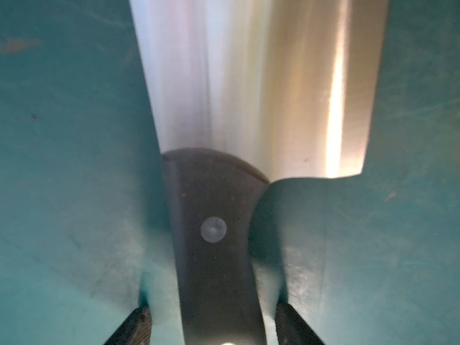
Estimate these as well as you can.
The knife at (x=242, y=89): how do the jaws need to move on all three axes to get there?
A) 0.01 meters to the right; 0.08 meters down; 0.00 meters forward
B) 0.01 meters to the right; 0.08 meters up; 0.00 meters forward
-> B
